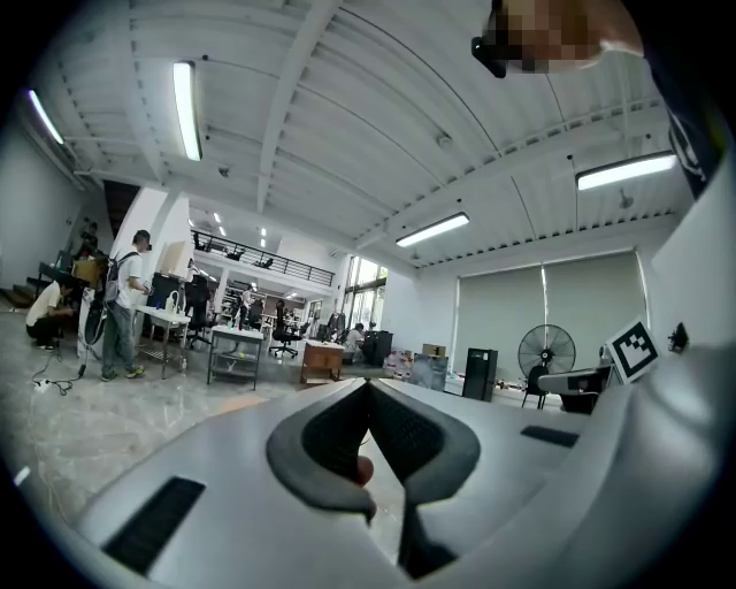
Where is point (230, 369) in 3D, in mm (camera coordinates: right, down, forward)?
(-1996, 1113, 2042)

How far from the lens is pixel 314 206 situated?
2.622 m

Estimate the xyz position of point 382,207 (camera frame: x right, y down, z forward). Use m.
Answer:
(0.231, -1.306, 2.461)

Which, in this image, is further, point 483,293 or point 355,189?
point 483,293

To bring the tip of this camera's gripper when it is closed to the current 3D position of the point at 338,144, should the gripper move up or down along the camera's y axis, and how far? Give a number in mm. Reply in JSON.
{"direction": "up", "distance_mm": 1637}

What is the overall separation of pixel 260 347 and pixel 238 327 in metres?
0.536

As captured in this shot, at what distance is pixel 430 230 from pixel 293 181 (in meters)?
2.039

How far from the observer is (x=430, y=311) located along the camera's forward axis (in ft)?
13.359

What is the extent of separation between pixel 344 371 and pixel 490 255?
3.755 m

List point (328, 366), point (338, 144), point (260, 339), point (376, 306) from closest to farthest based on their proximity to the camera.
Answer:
1. point (338, 144)
2. point (260, 339)
3. point (328, 366)
4. point (376, 306)

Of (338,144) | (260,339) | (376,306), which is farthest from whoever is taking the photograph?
(376,306)

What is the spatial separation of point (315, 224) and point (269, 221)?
838 millimetres

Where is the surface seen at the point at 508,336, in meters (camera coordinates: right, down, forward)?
(2.647, 0.796, 2.673)

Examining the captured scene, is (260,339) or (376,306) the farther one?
(376,306)

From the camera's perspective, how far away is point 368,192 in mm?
2193

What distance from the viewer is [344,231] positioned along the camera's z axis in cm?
333.2

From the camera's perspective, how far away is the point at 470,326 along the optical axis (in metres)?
3.328

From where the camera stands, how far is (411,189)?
2.006m

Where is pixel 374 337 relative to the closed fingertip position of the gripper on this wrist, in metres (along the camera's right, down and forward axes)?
(0.171, 1.028, 4.105)

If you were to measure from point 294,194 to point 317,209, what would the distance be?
1.509 feet

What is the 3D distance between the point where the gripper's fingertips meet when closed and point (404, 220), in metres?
2.699

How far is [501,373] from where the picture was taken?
2572 mm

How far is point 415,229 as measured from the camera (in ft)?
9.416

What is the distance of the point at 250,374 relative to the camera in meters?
2.169

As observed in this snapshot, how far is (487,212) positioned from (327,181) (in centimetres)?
226.7

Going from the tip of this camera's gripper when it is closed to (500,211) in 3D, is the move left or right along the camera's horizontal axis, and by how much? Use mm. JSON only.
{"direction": "right", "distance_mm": 1885}

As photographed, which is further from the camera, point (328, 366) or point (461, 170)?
point (328, 366)
